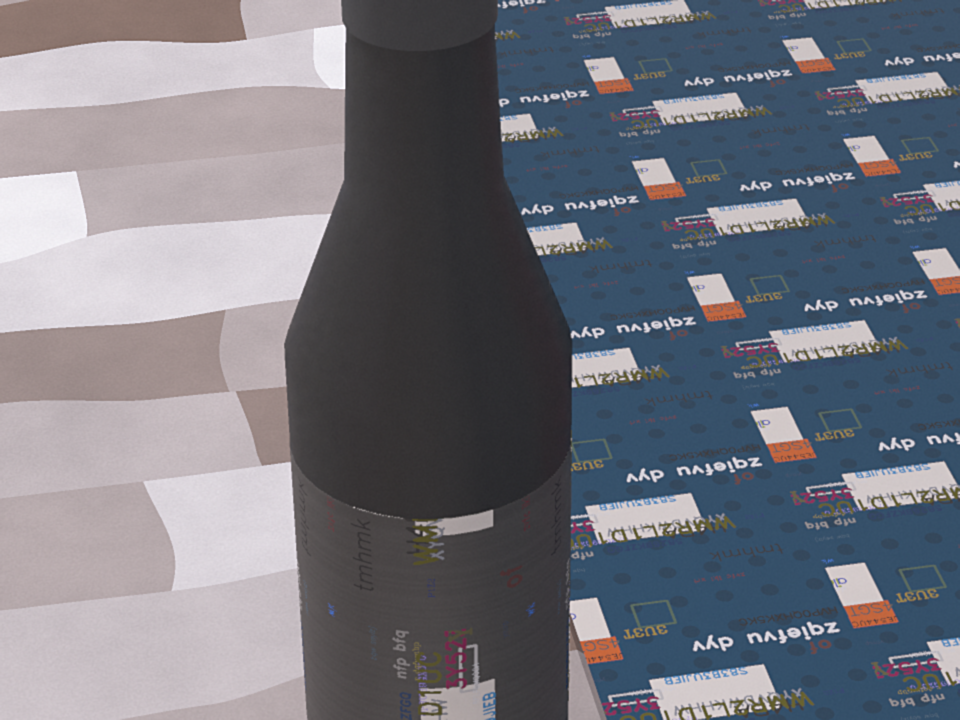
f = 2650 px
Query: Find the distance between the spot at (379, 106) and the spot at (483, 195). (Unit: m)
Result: roughly 0.029 m
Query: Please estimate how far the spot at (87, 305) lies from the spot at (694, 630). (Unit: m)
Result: roughly 1.310 m
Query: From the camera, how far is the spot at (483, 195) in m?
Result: roughly 0.518 m
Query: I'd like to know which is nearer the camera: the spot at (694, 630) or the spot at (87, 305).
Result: the spot at (87, 305)
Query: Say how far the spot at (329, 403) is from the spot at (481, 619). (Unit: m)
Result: roughly 0.060 m
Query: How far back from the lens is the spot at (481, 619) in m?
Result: roughly 0.556 m
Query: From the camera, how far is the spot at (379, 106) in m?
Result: roughly 0.505 m
